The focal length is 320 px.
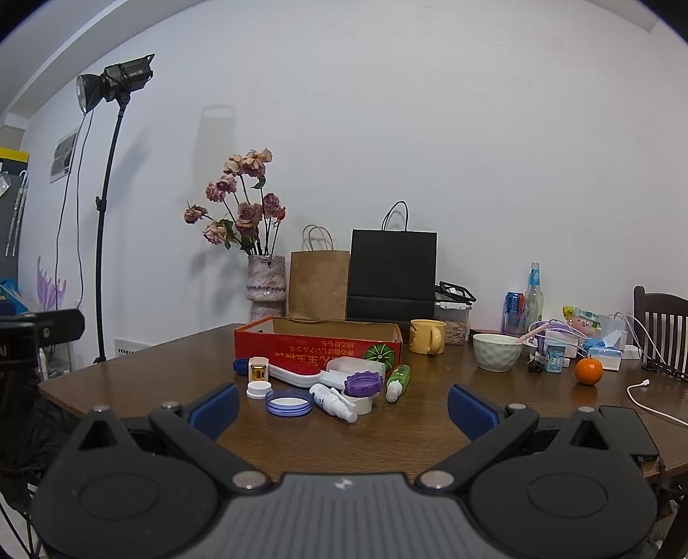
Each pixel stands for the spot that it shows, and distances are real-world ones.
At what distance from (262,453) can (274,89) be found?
1.28 m

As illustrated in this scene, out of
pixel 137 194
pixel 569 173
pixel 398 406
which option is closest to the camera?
pixel 398 406

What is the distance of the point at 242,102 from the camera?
1065mm

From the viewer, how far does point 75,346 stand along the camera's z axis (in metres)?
1.41

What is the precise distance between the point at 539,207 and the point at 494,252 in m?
0.24

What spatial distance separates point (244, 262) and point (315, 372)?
0.74m

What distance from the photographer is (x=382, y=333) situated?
2.641 feet

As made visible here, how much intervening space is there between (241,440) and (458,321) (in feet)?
2.40

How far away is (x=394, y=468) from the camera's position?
0.29 m

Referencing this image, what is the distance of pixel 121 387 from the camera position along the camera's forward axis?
1.403 ft

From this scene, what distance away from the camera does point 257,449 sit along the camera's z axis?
319 millimetres

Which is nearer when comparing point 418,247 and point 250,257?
point 418,247

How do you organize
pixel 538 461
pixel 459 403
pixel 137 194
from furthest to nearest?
pixel 137 194, pixel 459 403, pixel 538 461

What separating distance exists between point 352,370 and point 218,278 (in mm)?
834

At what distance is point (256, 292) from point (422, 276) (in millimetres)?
511

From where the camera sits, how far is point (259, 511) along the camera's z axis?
0.05 m

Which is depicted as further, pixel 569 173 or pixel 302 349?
pixel 569 173

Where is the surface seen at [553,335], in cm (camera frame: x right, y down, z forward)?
(50.1, 5.9, 65.4)

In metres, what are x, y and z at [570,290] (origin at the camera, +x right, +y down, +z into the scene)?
(0.778, -0.070, 0.903)

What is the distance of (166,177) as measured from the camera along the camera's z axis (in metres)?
1.17

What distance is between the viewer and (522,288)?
0.94 m

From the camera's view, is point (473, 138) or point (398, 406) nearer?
point (398, 406)

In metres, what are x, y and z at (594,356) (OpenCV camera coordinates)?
(0.634, 0.117, 0.625)
